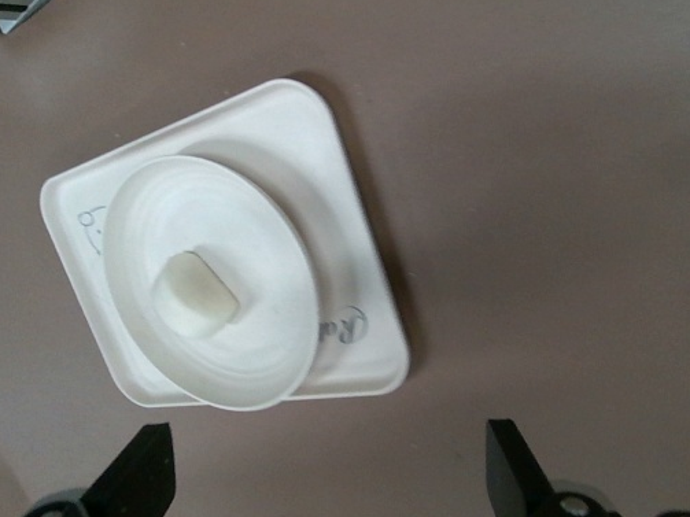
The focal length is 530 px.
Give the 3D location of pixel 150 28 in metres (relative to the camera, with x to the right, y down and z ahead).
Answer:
(-0.137, -0.162, 0.370)

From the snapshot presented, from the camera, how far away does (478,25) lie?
270mm

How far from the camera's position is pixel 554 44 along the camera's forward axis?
256 millimetres

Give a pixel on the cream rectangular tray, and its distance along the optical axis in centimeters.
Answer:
(321, 167), 34.0 centimeters

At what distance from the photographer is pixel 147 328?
45.1 cm

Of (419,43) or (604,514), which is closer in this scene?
(604,514)

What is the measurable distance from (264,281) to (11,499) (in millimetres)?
594

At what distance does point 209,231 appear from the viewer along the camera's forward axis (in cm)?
40.4

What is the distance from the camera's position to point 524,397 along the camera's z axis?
1.086 ft

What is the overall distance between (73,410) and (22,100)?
327 mm

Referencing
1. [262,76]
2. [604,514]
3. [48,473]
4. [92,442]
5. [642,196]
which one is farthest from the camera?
[48,473]

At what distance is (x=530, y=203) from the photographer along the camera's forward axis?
28.9 centimetres

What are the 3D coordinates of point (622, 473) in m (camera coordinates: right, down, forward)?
(0.168, 0.130, 0.318)

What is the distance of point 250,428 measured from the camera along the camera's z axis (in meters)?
0.46

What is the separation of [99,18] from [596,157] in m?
0.36

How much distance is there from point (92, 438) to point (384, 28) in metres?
0.53

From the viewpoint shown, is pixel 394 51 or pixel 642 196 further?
pixel 394 51

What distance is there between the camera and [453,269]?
32.4cm

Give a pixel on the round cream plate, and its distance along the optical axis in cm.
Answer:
(266,317), 40.6 cm

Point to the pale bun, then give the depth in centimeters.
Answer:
(199, 290), 41.6 centimeters
